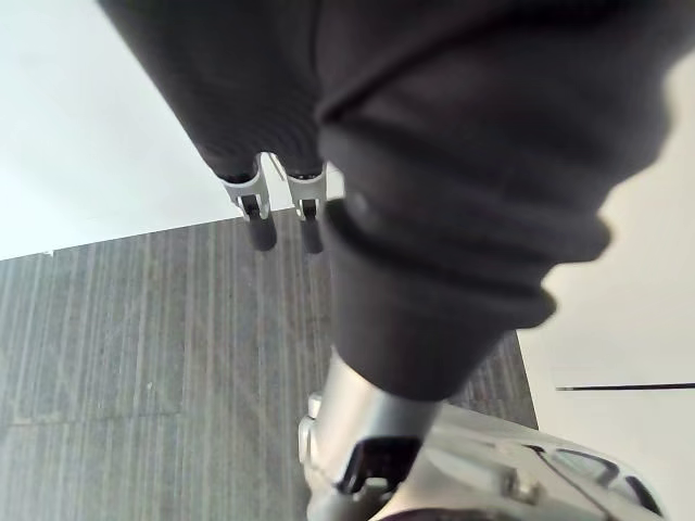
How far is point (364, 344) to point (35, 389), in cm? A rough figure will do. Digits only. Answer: 90
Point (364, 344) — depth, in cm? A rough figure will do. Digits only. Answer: 7
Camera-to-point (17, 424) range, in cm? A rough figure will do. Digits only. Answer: 63
